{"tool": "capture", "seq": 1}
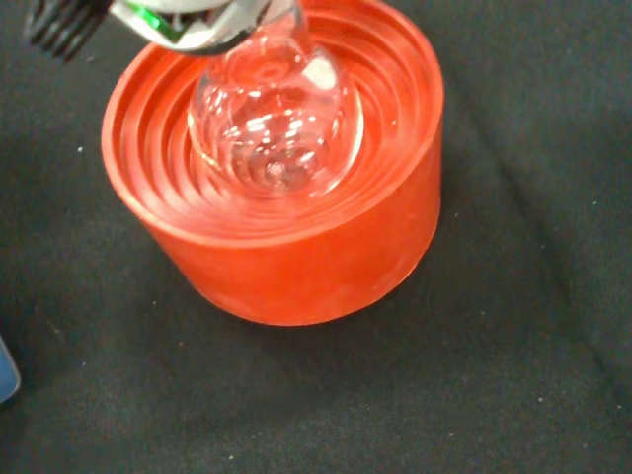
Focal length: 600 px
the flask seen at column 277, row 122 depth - 16 cm.
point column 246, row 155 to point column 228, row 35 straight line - 4 cm.
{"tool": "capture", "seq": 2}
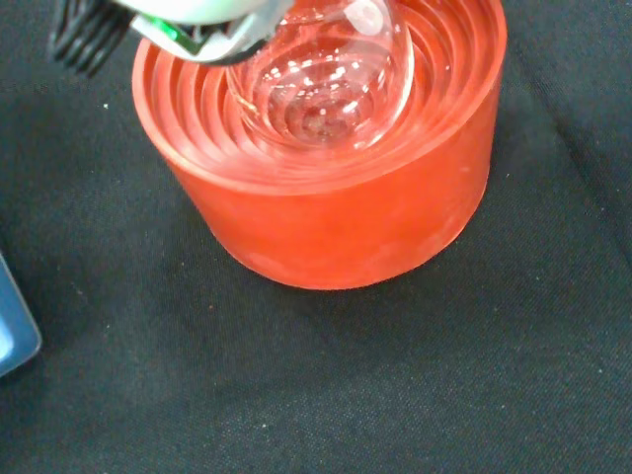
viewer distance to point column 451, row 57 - 16 cm.
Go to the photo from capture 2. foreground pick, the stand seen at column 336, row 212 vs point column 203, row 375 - The stand seen at column 336, row 212.
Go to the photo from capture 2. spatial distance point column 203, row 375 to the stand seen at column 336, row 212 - 6 cm.
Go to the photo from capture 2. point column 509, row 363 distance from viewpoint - 16 cm.
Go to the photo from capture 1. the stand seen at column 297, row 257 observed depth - 15 cm.
